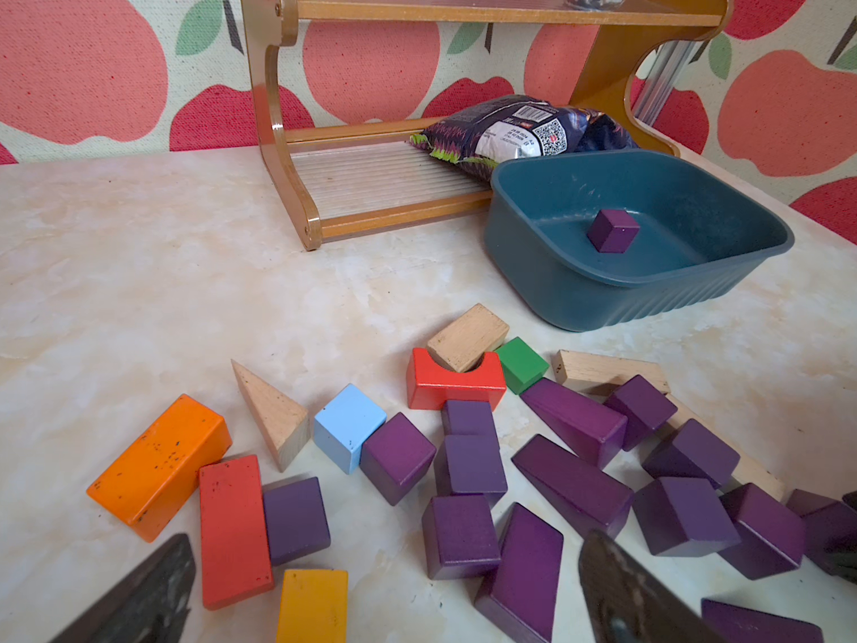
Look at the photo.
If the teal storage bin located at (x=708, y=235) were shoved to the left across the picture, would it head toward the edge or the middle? the middle
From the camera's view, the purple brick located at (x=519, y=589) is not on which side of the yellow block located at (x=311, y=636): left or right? left
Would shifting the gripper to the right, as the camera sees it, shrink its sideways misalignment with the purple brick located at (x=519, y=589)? yes
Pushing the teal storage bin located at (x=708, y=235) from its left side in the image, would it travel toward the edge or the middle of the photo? the edge
